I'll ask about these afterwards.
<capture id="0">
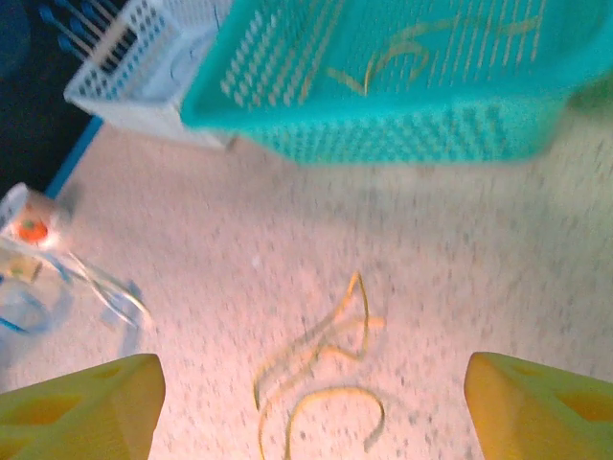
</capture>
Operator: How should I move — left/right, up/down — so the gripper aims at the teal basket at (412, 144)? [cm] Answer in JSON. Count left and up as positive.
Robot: {"left_cm": -6.4, "up_cm": 1.8}
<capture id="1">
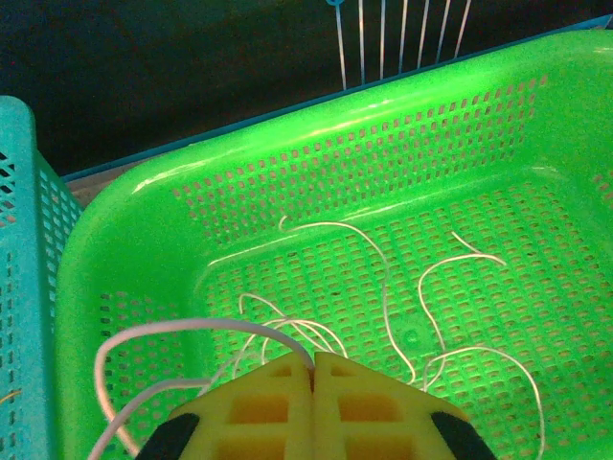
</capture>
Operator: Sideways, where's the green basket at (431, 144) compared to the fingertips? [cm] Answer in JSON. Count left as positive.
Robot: {"left_cm": -8.1}
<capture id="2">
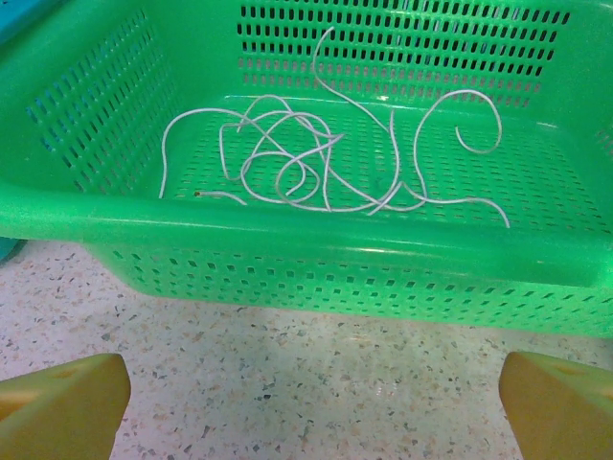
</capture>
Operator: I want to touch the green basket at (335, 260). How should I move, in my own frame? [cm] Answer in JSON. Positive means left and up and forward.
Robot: {"left_cm": -0.6, "up_cm": 2.2, "forward_cm": 1.8}
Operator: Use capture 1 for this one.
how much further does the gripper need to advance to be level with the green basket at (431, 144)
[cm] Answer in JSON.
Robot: {"result_cm": 18.6}
